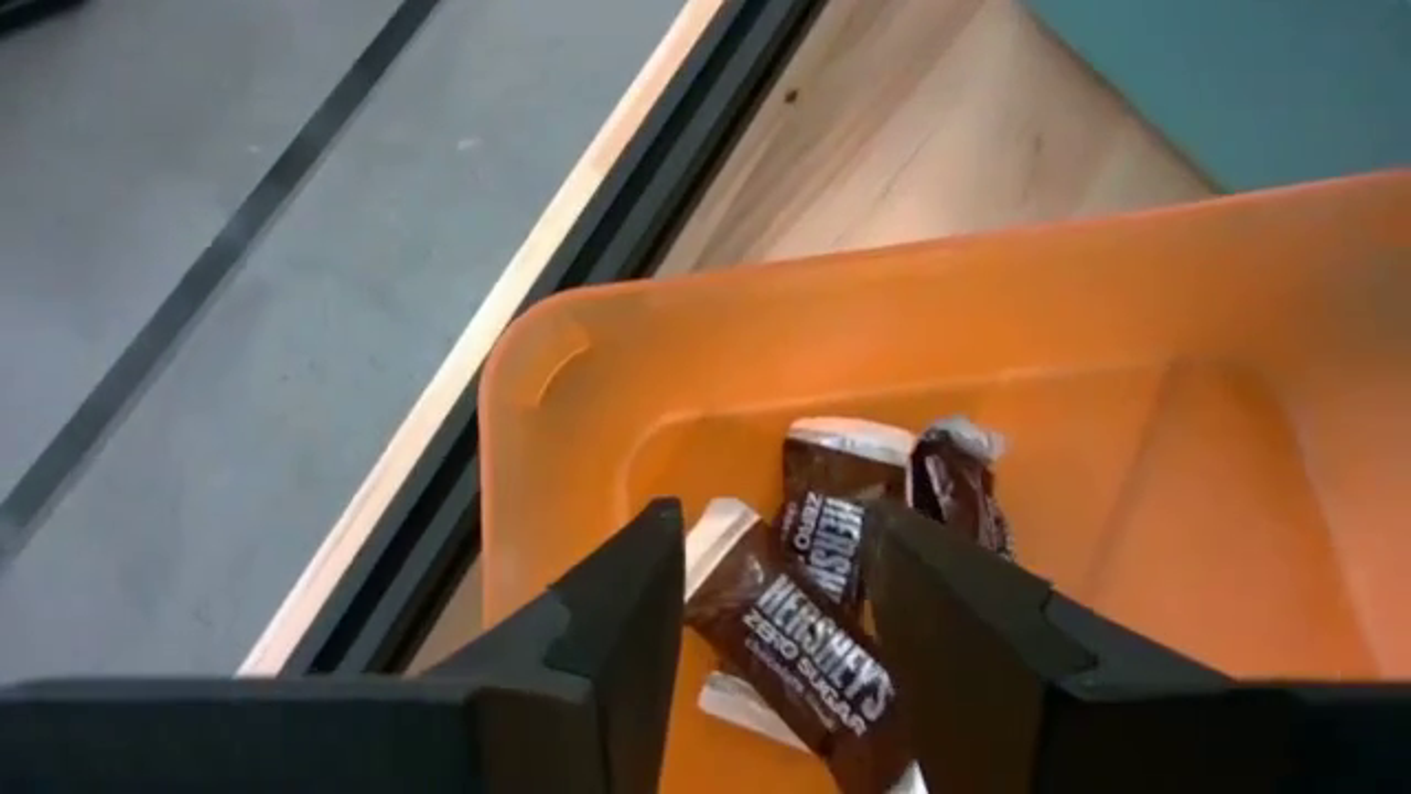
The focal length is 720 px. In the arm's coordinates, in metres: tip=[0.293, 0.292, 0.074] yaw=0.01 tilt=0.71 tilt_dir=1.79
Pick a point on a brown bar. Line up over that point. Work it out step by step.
Brown bar: pixel (805, 647)
Where the gripper would land: (800, 568)
Error right in the picture ≈ 0.000 m
Error up in the picture ≈ -0.016 m
Picture right, in the arm's axes = (cos(yaw), sin(yaw)) = (cos(0.01), sin(0.01)) = (1.000, 0.010)
Picture up, in the arm's axes = (-sin(yaw), cos(yaw)) = (-0.010, 1.000)
Move = error right · picture right + error up · picture up = 0.000 · (1.000, 0.010) + (-0.016) · (-0.010, 1.000) = (0.000, -0.016) m
Goal = tip + move = (0.293, 0.292) + (0.000, -0.016) = (0.293, 0.276) m
Distance to move = √(0.000² + (-0.016)²) = 0.016 m
Lined up already (within 0.02 m)? 0.016 < 0.02, so yes
